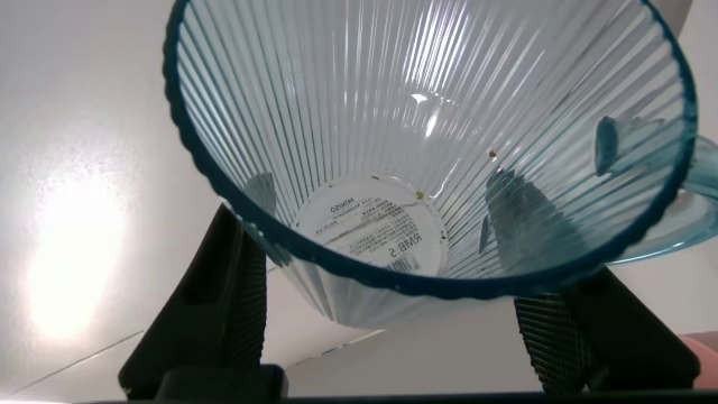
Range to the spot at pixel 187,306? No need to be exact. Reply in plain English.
From the lens, the spot at pixel 187,306 is about 0.07 metres away.

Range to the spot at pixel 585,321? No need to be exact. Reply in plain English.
From the lens, the spot at pixel 585,321 is about 0.07 metres away.

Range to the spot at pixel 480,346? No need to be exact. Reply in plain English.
From the lens, the spot at pixel 480,346 is about 0.69 metres away.

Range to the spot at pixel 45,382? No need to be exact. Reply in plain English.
From the lens, the spot at pixel 45,382 is about 0.59 metres away.

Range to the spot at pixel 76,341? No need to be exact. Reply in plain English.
From the lens, the spot at pixel 76,341 is about 0.51 metres away.

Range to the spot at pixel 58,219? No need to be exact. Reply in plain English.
From the lens, the spot at pixel 58,219 is about 0.34 metres away.

